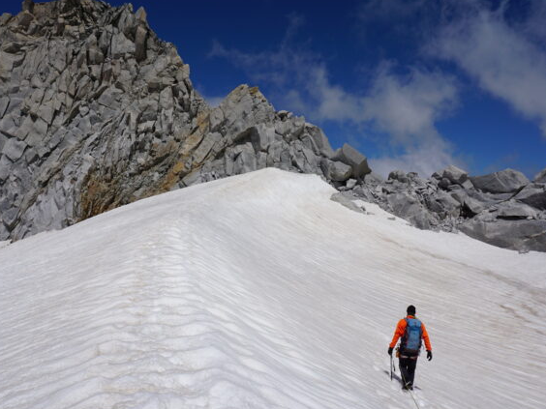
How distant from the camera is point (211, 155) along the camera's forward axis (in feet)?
126

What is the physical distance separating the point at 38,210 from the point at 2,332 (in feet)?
114

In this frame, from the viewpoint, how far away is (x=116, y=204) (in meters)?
36.0

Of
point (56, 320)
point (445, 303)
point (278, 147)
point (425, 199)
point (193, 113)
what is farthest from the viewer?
point (193, 113)

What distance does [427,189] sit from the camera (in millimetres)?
31967

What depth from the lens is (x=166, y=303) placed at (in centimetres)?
502

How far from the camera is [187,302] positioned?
5.14 metres

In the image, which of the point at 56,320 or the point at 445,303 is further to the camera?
the point at 445,303

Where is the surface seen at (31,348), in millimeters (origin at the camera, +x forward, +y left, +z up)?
(4575, 3204, -1913)

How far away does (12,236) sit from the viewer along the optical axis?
35763mm

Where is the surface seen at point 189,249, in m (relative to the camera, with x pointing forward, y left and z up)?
(8.05, 1.91, -1.03)

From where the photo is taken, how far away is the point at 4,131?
137 feet

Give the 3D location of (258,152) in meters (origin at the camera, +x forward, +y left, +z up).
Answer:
(36.86, 1.50, 5.37)

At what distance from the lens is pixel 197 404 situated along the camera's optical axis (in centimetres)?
301

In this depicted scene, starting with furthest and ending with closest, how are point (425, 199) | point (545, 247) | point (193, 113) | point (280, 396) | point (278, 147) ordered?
point (193, 113) → point (278, 147) → point (425, 199) → point (545, 247) → point (280, 396)

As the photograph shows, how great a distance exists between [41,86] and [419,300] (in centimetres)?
4960

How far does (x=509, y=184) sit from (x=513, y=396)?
25.4 meters

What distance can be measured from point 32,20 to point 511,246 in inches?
2470

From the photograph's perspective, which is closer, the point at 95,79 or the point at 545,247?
the point at 545,247

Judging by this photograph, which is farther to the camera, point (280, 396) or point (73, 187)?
point (73, 187)

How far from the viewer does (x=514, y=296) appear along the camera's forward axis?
1588 centimetres

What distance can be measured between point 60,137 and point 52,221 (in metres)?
13.1

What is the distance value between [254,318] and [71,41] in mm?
54795
